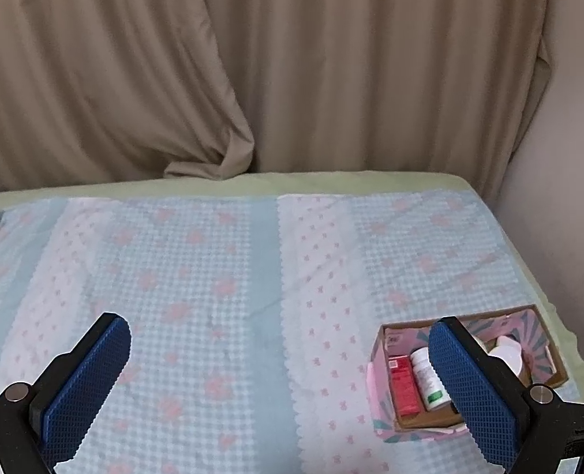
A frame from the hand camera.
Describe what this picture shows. Two dark blue gripper fingers are seen over a pastel patterned cloth surface with an open box of small items at the right and brown curtains behind.
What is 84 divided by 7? 12
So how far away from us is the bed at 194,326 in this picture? Looks like 0.604m.
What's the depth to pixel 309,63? Close to 0.855m.
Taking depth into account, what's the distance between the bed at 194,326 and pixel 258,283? It's about 0.149m.
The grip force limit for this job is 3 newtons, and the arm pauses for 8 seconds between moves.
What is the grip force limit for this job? The grip force limit is 3 newtons.
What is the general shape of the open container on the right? Rectangular
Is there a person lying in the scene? No, nobody is lying there.
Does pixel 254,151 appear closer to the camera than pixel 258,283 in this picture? No
